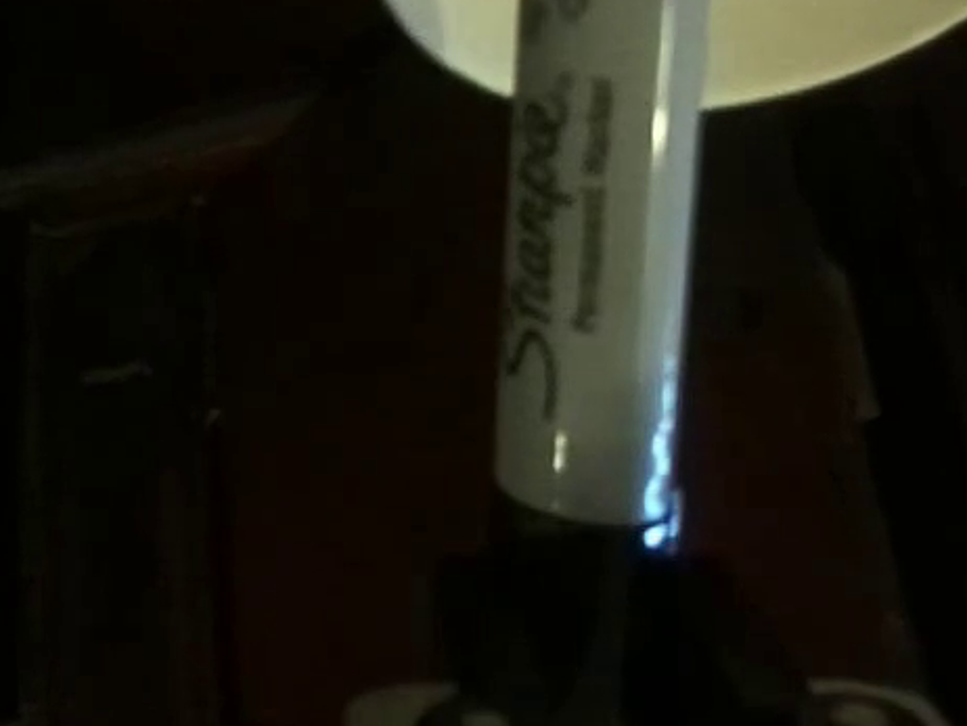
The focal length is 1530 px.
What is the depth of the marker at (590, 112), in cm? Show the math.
Actual size: about 1.7 cm
Edges: (514, 108), (700, 119)
Size in pixels = sqrt((700 - 514)^2 + (119 - 108)^2) = 186 px
Depth = focal length * actual size / size in pixels = 1530 * 1.7 / 186 = 14.0 cm
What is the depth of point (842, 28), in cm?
19.2
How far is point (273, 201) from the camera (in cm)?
37.2
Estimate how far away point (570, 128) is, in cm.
14.5
